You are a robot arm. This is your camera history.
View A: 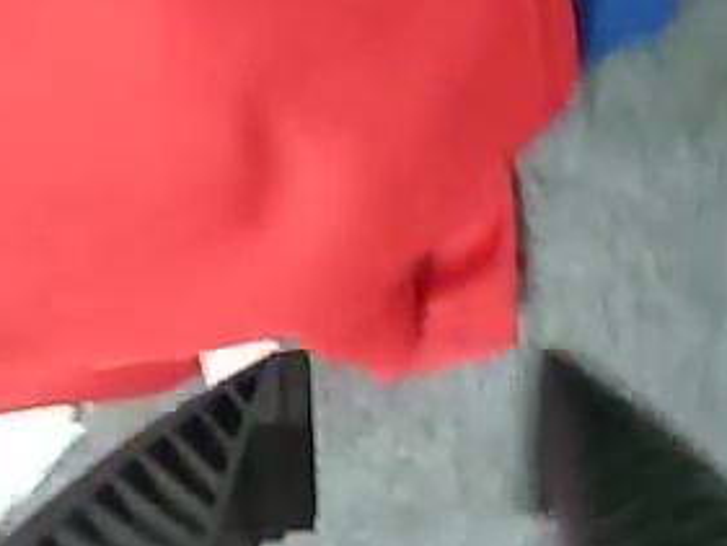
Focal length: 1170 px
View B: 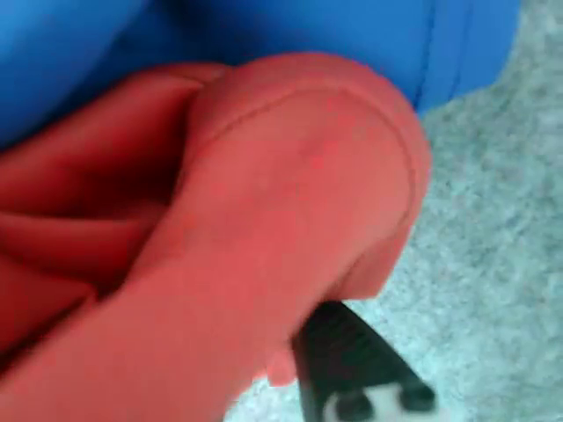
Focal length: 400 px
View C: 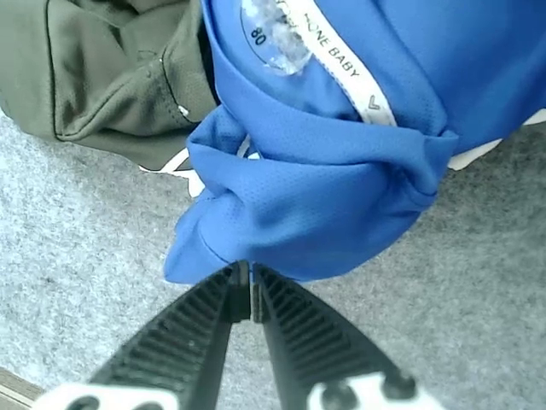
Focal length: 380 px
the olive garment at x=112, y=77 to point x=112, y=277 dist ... 4.9 inches
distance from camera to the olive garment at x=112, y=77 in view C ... 6.7 inches
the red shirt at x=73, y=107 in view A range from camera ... 7.4 inches
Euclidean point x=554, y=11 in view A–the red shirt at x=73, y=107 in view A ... 4.0 inches
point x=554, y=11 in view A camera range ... 9.2 inches
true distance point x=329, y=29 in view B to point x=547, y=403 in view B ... 7.7 inches
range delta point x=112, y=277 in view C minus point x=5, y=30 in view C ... 2.6 inches
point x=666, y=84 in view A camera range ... 10.7 inches
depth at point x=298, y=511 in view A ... 5.0 inches
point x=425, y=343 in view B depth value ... 5.7 inches
